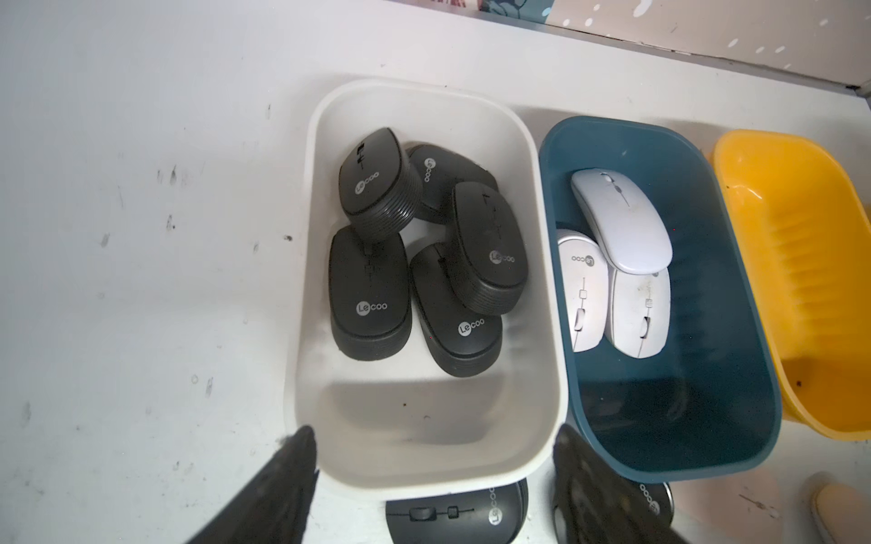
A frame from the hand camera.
hey which is nearer the gripper tips, the white plastic bin seen at 423,423 or the blue bin seen at 683,414?
Answer: The white plastic bin.
